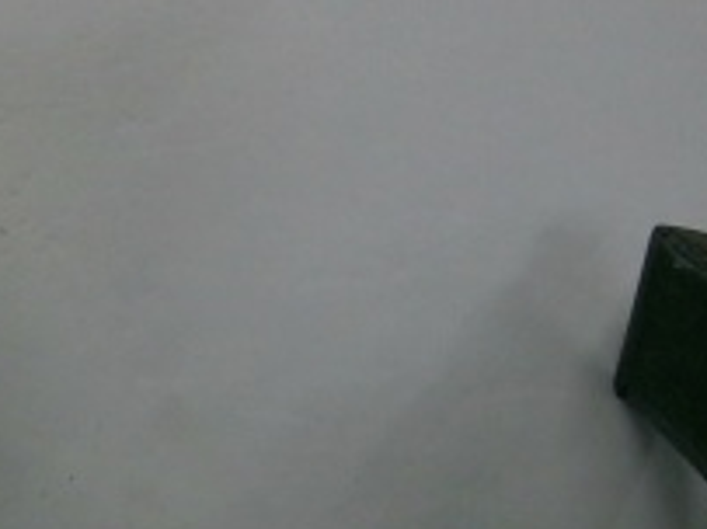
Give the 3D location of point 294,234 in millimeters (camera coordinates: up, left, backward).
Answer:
(4, 9, -107)

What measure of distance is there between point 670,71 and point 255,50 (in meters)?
0.068

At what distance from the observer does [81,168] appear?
105 mm

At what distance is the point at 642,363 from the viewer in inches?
3.69

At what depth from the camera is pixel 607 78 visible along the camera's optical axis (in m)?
0.131

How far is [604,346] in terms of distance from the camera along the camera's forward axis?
0.109m

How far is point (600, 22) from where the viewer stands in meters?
0.136

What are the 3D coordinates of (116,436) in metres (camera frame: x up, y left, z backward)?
(-0.021, 0.029, -0.090)

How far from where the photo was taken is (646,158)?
125 millimetres

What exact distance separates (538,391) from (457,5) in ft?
0.218

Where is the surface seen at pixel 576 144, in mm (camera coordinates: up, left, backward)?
(18, -33, -124)

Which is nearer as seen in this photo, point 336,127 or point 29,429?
point 29,429

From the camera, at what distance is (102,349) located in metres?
0.095

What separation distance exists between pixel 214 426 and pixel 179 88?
0.053 m

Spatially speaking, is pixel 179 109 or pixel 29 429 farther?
pixel 179 109

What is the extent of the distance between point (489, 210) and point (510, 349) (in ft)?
0.070

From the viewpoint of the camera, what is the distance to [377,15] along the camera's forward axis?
0.128 m

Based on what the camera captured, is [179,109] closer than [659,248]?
No

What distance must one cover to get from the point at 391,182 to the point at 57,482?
6.2cm

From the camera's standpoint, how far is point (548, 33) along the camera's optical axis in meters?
0.133

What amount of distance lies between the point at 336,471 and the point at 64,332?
3.9 cm
